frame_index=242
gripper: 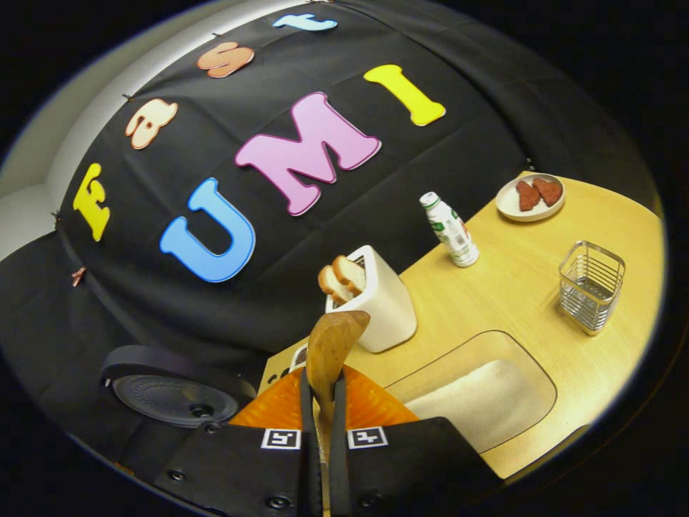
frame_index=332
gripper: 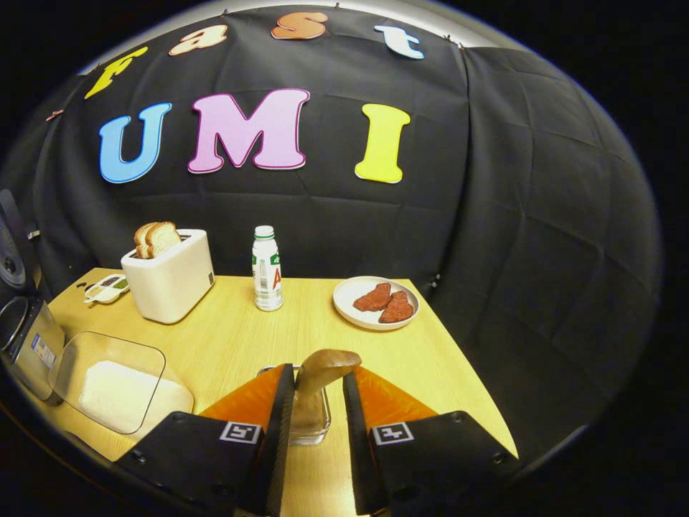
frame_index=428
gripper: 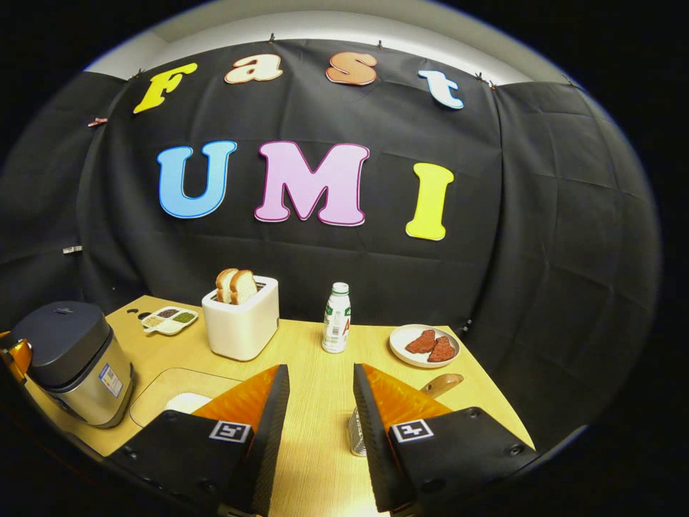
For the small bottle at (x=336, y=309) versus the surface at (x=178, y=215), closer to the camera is the small bottle at (x=336, y=309).
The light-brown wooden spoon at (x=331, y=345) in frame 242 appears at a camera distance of 0.115 meters.
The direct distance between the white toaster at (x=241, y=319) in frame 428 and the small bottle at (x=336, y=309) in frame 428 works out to 0.220 meters.
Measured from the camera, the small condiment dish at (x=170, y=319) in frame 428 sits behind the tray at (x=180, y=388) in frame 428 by 0.231 meters.
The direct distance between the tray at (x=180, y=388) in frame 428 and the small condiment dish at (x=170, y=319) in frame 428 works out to 0.319 meters.
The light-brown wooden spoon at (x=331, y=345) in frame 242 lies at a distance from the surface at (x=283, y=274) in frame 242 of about 0.611 meters.
